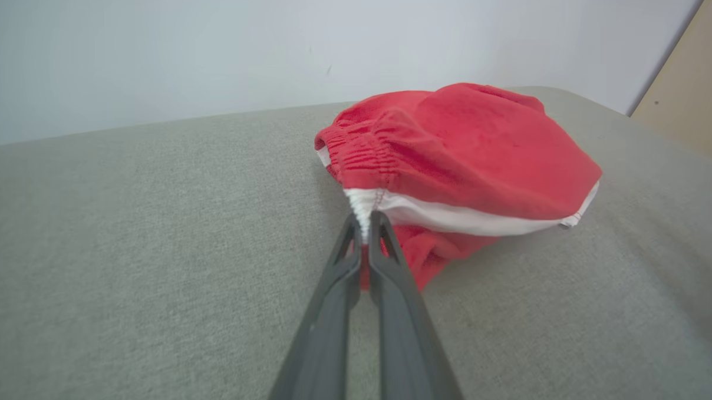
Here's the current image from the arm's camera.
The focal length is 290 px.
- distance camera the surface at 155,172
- 23.9 cm
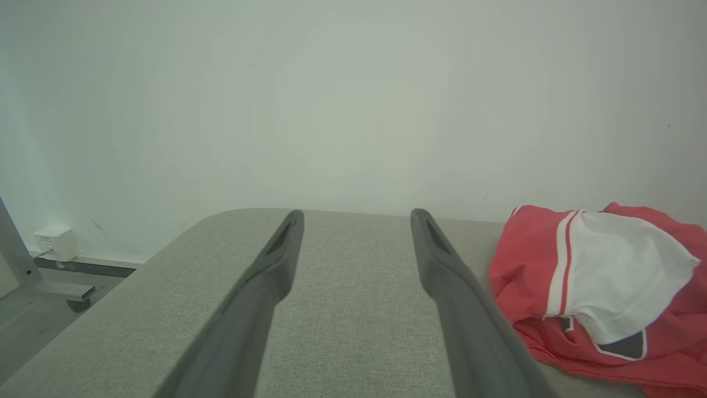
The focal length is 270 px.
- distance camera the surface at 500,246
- 33.6 cm
